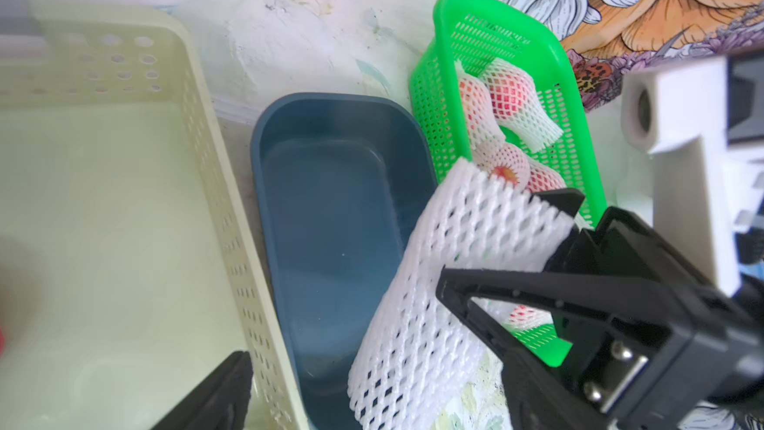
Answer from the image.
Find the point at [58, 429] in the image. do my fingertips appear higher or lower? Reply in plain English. In the image, the fingertips appear higher than the point at [58, 429].
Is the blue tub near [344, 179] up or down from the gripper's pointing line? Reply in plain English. In the gripper's own frame, pointing straight at the blue tub near [344, 179] requires the gripper to move down.
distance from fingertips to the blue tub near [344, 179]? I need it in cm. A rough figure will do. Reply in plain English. The Euclidean distance from the gripper fingertips to the blue tub near [344, 179] is 22 cm.
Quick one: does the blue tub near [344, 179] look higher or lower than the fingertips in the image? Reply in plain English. In the image, the blue tub near [344, 179] appears higher than the fingertips.
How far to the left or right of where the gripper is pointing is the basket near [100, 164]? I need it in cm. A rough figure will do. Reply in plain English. To line the gripper up with the basket near [100, 164], it needs to move 19 cm left.
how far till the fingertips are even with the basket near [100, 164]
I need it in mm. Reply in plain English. Counting only the direction the gripper points, the basket near [100, 164] is ahead of the jaw tips by 130 mm.
